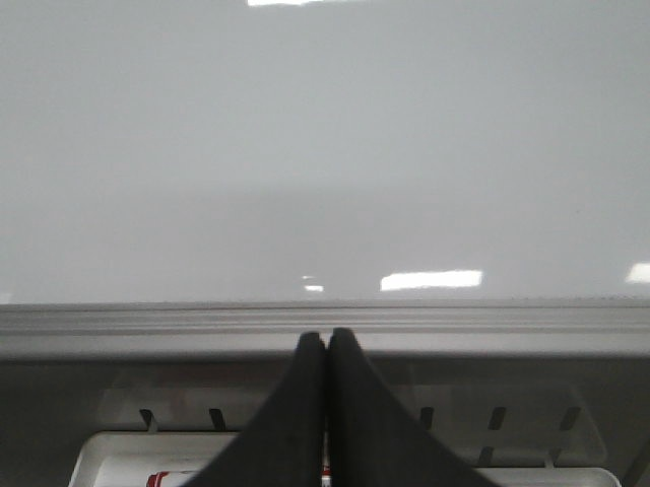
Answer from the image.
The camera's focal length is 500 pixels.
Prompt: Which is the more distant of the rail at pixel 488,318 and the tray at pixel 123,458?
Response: The tray.

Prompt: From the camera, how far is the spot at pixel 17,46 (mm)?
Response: 188 mm.

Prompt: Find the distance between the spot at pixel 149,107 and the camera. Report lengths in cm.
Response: 18.5 cm.

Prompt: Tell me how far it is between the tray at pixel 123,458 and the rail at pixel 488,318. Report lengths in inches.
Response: 9.0 in.

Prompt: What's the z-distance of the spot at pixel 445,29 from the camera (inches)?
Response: 7.3 in.

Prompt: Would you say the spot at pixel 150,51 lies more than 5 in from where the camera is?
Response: Yes.

